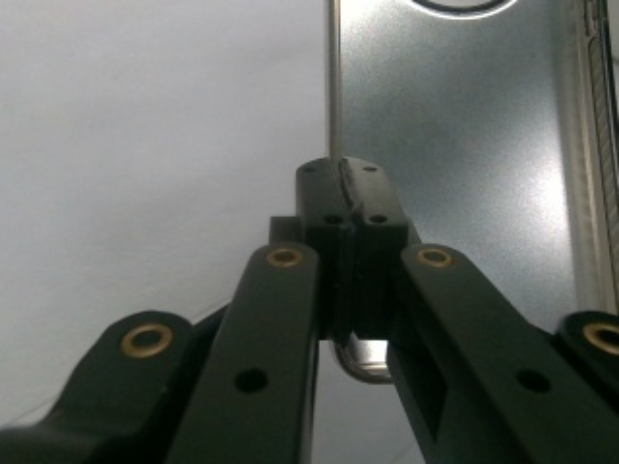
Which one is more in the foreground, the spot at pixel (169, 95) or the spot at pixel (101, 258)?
Looks like the spot at pixel (101, 258).
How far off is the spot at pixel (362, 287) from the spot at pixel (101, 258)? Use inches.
About 5.7 inches.
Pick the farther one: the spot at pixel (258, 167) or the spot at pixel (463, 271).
The spot at pixel (258, 167) is the farther one.
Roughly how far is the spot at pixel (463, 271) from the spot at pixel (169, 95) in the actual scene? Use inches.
Roughly 8.9 inches in a straight line.
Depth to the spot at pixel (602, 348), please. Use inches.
Close to 2.4 inches.
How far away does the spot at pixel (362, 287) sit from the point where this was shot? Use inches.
Maybe 3.4 inches.
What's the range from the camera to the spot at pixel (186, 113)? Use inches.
About 9.6 inches from the camera.
